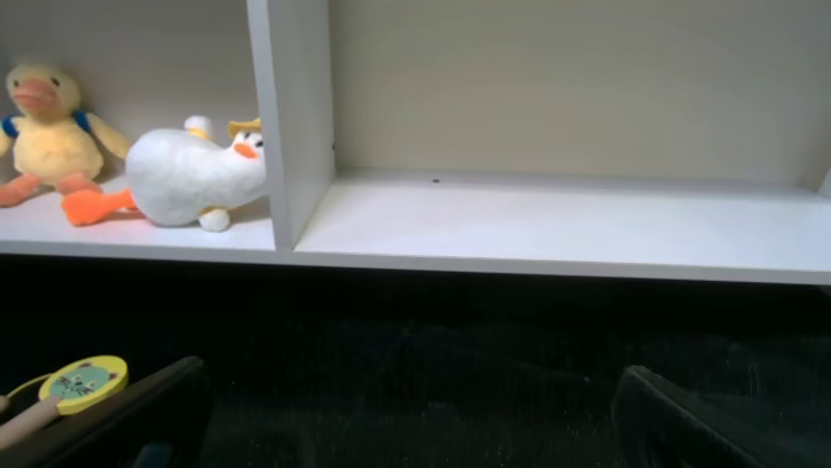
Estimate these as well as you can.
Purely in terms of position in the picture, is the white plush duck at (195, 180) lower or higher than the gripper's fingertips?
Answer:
higher
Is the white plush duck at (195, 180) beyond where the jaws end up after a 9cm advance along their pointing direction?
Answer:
yes
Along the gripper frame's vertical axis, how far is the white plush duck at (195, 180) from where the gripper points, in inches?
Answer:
down 1.6in
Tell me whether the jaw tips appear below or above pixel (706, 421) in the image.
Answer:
above
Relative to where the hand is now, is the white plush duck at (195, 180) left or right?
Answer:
left
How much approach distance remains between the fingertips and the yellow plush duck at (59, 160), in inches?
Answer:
11.3in
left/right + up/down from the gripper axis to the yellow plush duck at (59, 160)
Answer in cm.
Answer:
left 32.4cm, then down 4.5cm
